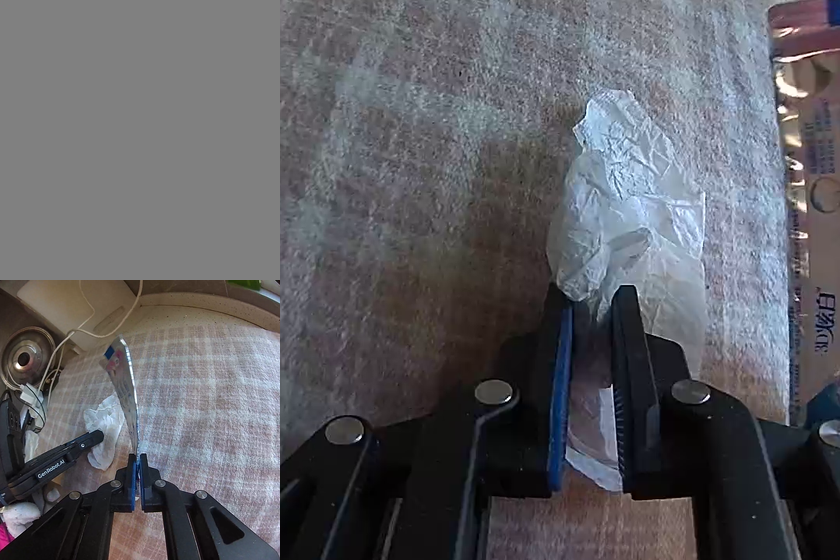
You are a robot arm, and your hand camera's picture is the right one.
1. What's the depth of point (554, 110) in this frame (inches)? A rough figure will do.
Approx. 6 in.
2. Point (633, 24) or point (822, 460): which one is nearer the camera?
Point (822, 460).
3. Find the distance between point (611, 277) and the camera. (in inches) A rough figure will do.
Approx. 5 in.
